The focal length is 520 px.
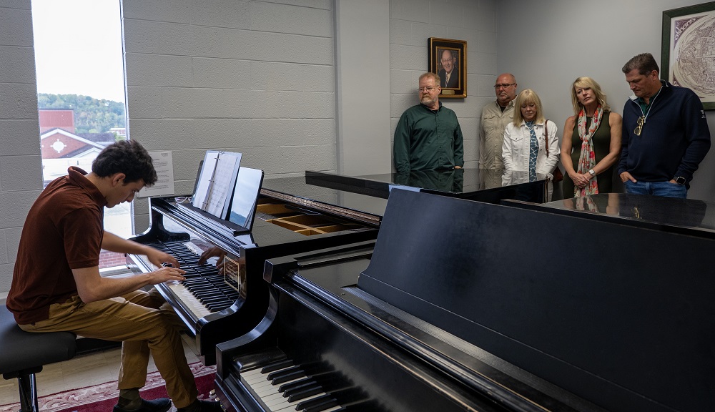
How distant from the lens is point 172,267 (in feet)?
7.30

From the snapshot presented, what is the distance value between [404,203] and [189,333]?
96cm

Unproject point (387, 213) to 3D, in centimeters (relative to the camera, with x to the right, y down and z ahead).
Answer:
(7, 2, 128)

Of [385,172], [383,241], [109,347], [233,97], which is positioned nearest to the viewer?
[383,241]

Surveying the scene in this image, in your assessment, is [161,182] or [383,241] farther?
[161,182]

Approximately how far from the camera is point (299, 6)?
4.07 m

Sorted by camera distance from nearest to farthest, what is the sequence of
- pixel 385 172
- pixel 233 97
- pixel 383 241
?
pixel 383 241
pixel 233 97
pixel 385 172

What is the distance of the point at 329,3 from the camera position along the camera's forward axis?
4211mm

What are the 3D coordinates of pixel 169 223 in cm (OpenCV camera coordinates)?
(-96, 9, 266)

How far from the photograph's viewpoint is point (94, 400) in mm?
2520

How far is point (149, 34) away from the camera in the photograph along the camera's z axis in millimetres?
3521

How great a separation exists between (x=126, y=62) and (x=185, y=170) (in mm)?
809

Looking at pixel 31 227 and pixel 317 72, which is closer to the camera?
pixel 31 227

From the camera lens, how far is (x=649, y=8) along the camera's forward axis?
155 inches

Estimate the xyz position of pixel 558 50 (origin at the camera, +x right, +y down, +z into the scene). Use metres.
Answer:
(1.80, -1.39, 4.66)

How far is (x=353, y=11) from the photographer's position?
4246mm

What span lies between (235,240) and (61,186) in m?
0.74

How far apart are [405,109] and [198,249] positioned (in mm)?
2944

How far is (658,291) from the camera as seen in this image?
73cm

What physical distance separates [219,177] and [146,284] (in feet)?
1.82

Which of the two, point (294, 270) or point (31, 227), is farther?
point (31, 227)

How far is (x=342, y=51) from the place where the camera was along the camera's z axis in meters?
4.23

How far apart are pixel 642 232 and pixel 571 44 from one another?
430 cm
